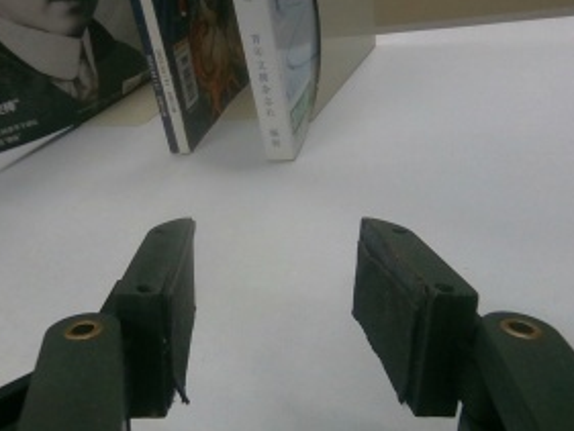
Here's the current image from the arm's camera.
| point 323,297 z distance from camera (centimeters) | 17.3 |
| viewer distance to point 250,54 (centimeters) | 22.0 |
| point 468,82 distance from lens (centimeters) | 29.8 |
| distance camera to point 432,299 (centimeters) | 7.3 |
